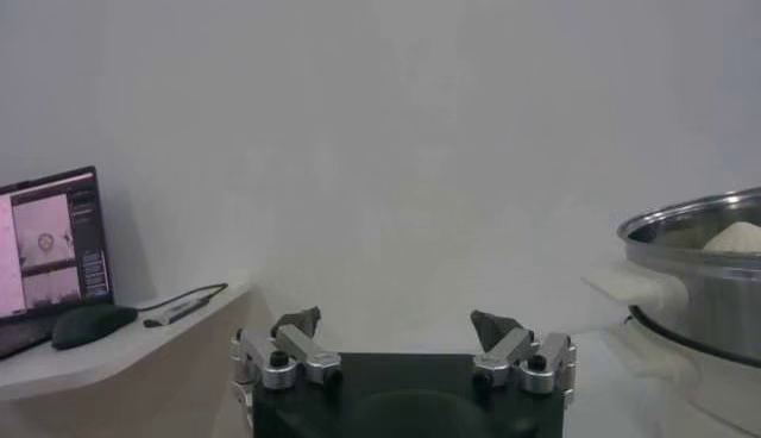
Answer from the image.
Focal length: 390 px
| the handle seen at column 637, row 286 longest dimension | 7.4 cm |
